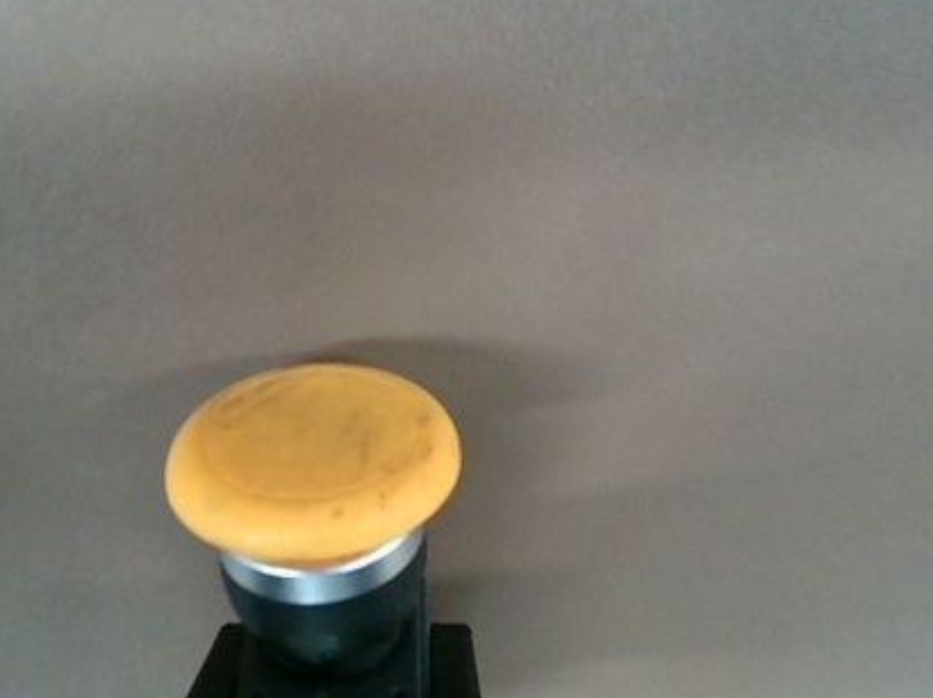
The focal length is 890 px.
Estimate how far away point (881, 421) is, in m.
0.149
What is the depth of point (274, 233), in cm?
13.3
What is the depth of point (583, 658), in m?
0.170
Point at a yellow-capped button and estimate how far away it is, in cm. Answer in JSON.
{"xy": [315, 462], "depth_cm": 11.6}
